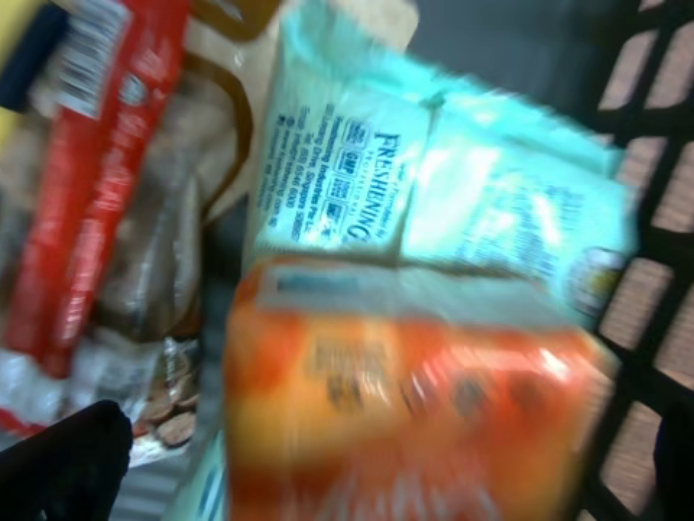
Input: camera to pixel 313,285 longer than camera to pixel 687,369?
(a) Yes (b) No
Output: (b)
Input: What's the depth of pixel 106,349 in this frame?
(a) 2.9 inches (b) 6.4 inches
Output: (b)
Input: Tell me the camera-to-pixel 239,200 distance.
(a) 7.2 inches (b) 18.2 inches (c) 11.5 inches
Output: (a)
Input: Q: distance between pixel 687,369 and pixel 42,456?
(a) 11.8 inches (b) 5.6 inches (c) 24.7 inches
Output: (a)
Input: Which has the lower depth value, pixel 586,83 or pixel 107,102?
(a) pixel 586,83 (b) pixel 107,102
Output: (b)
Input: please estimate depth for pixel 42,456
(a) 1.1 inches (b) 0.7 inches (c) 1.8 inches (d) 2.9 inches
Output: (d)
